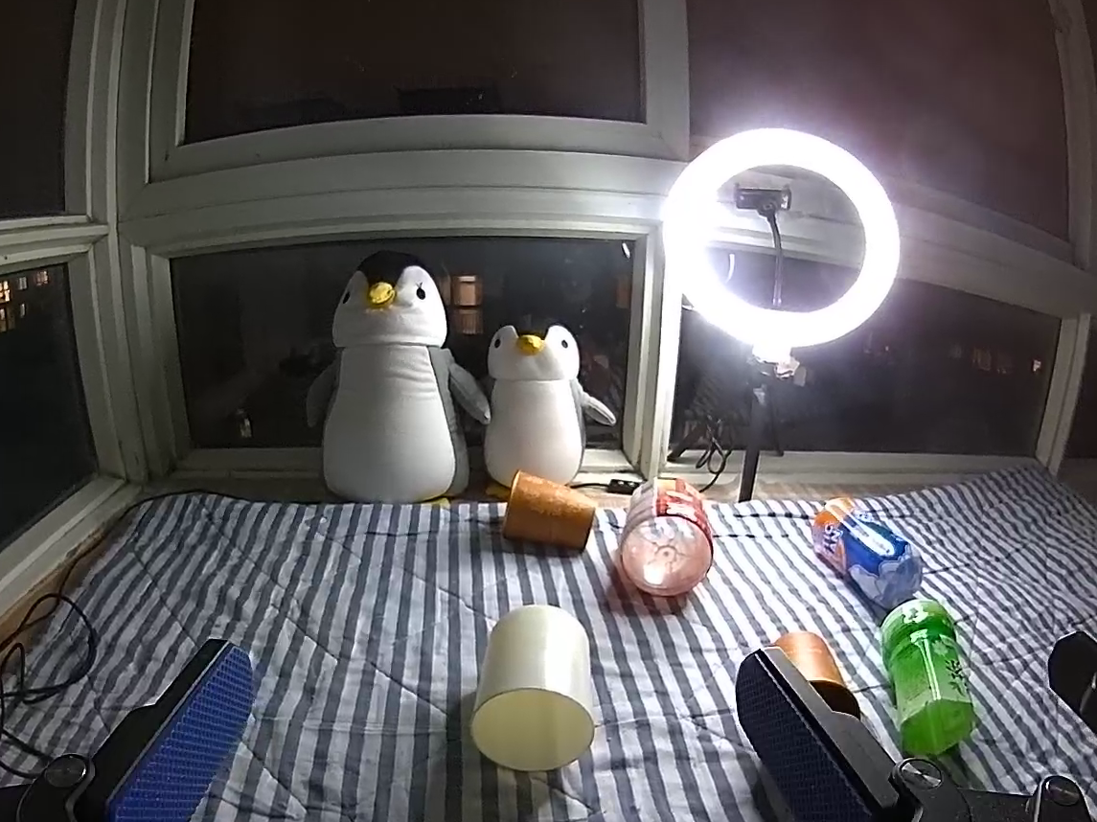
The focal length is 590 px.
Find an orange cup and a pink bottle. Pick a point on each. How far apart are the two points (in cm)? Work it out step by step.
Orange cup: pixel (545, 513), depth ≈ 56.8 cm
Pink bottle: pixel (665, 551), depth ≈ 50.1 cm
Offset across the image ≈ 10.5 cm
Depth offset = 56.8 - 50.1 = 6.7 cm
Total distance = sqrt(offset across the image^2 + depth offset^2) = sqrt(10.5^2 + 6.7^2) = 12.5 cm
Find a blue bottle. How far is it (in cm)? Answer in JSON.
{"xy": [871, 551], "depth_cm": 47.4}
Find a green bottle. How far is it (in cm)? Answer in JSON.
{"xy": [924, 680], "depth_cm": 31.4}
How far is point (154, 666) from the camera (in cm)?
40.3
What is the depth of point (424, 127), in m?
0.602
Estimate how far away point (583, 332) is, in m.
0.760
